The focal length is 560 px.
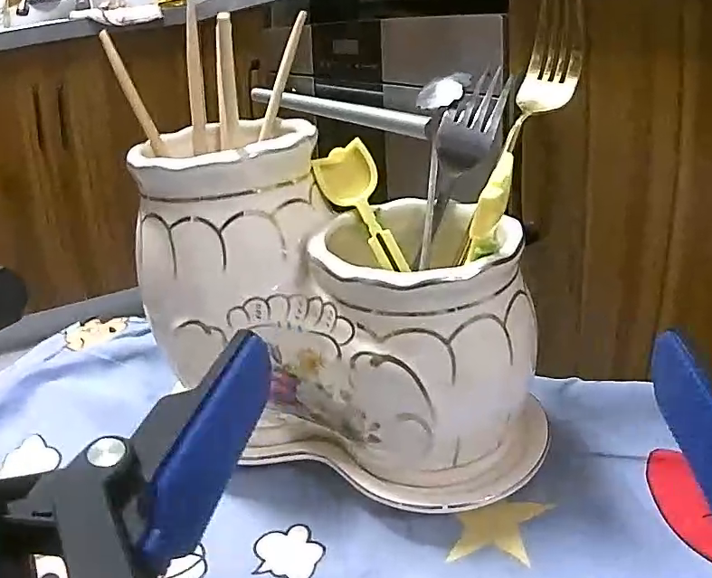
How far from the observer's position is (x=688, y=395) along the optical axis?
0.088 m

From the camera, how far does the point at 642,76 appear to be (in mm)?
328

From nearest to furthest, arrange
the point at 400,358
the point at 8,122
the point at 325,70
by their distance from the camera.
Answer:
the point at 400,358
the point at 325,70
the point at 8,122

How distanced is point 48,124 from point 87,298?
0.449m

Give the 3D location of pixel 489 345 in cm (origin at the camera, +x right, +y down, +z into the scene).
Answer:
(4.5, 2.0, 18.6)

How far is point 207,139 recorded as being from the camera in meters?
0.254

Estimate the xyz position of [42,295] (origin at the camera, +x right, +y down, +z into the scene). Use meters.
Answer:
(-0.815, 0.050, 1.282)

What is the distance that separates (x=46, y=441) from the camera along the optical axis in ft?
0.897

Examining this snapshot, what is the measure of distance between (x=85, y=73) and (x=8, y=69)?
0.200 metres

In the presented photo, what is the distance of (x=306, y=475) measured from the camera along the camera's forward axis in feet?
0.837

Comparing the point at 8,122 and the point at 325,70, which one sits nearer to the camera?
the point at 325,70

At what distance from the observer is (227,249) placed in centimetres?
20.2

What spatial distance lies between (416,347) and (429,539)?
0.092 meters

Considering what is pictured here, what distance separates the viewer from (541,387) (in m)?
0.287

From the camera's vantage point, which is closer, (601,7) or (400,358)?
(400,358)

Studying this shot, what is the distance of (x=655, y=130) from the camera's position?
0.334 m

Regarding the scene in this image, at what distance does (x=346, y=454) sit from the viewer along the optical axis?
0.781 feet

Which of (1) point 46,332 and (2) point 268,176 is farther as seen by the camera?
(1) point 46,332

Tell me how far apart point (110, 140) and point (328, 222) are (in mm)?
1223

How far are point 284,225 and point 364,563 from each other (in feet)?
0.450

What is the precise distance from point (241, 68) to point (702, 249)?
3.040ft

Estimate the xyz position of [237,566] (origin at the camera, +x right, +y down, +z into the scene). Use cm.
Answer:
(-5.3, 11.6, 21.0)

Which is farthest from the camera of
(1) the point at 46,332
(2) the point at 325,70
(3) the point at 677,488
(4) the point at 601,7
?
(1) the point at 46,332
